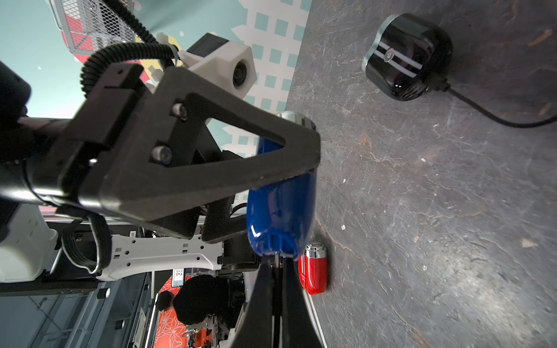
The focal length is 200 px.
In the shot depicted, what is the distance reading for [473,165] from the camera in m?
0.14

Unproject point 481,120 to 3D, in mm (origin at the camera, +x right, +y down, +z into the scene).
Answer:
(146, -32, 137)

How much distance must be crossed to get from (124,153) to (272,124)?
5.8 cm

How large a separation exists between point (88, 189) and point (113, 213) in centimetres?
1.1

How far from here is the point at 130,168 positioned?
0.227 ft

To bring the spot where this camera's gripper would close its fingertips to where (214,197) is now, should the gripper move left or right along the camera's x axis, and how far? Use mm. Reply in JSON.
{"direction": "left", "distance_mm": 25}

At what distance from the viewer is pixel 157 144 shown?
0.252 ft

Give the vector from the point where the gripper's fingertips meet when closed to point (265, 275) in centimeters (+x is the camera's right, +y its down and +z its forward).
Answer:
(-0.4, -0.9, -1.4)

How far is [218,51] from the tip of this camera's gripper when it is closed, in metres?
0.15

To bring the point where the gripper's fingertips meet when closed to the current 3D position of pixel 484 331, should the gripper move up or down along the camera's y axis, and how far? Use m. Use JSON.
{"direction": "down", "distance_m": 0.050}

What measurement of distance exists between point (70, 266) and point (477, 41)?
533 millimetres

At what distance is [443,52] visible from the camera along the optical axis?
15.1cm

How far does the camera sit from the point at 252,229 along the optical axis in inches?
3.55

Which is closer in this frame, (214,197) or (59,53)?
(214,197)

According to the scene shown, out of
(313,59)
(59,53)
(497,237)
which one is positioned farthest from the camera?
(59,53)

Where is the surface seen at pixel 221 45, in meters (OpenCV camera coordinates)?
(-0.041, -0.090, 0.153)

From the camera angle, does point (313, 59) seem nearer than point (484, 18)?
No

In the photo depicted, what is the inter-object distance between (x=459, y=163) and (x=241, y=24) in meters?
0.50

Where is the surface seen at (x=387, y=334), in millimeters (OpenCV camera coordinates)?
(115, 157, 197)

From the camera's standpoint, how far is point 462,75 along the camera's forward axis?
149mm

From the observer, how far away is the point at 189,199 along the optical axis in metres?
0.07

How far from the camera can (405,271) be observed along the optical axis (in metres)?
0.18

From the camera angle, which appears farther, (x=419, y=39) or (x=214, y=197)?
(x=419, y=39)

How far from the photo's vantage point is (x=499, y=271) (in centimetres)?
12.4

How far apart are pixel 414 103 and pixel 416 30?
0.06 m

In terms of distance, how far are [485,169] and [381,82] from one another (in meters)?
0.10

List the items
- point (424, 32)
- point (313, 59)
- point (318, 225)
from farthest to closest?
1. point (313, 59)
2. point (318, 225)
3. point (424, 32)
